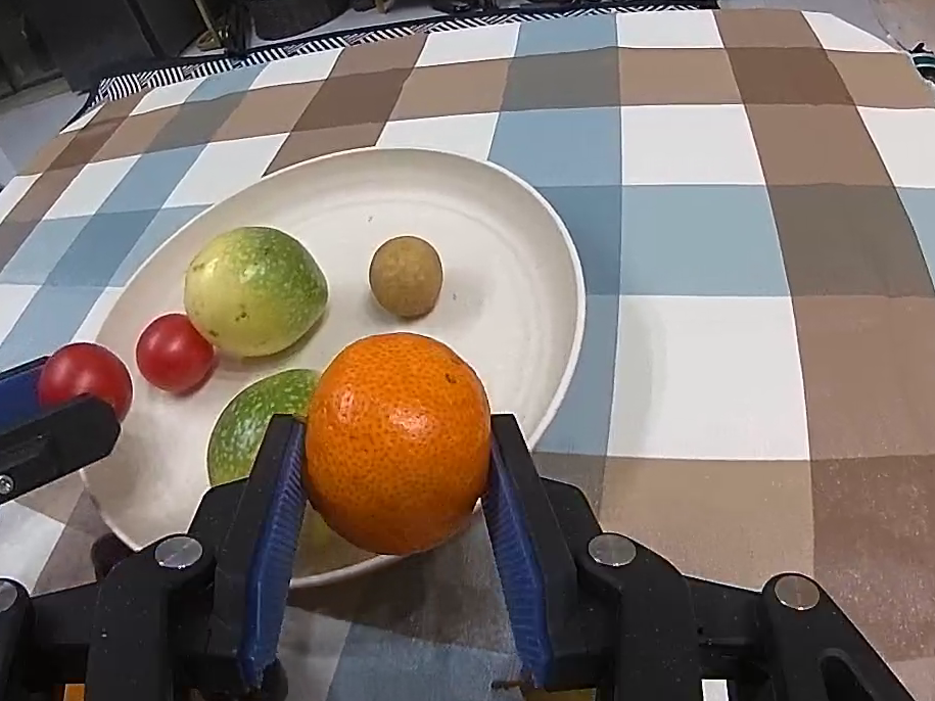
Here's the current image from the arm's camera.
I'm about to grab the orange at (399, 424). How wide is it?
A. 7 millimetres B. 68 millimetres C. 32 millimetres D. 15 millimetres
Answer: C.
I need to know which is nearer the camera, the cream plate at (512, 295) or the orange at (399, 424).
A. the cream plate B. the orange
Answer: B.
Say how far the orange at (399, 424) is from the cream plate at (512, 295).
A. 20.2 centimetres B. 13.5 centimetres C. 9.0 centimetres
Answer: B.
